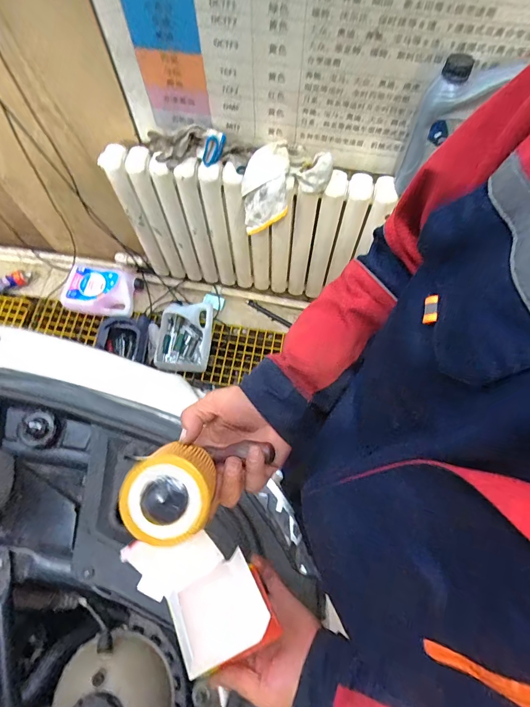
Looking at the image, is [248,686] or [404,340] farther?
[248,686]

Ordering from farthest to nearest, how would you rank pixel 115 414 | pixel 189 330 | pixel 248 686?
pixel 189 330 → pixel 115 414 → pixel 248 686

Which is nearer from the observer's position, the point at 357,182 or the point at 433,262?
the point at 433,262

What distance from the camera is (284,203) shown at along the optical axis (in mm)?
1052

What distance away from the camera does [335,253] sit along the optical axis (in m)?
1.280

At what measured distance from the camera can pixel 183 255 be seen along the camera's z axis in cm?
141.6

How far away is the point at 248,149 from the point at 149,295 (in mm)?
837

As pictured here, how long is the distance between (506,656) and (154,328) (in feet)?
5.118

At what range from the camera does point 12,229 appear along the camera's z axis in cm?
164.8

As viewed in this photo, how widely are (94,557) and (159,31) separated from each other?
1063 millimetres

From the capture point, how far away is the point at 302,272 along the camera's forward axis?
1415mm

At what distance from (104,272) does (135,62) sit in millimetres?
913

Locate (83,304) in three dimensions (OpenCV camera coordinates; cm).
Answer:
(-77.2, -20.7, 161.2)

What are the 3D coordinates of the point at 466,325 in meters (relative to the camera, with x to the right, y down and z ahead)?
(0.117, -0.016, 0.221)

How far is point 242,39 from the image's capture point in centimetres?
81.1

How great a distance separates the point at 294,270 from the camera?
4.583ft

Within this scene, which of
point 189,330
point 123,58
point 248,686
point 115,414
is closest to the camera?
point 248,686

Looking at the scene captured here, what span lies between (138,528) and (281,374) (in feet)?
0.627

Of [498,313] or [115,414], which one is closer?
[498,313]

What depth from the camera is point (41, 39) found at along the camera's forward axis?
35.11 inches

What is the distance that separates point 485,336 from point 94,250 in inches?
67.39

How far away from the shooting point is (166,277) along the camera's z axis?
165.4 cm

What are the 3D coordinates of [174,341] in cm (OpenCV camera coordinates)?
(-38.3, -5.1, 160.2)
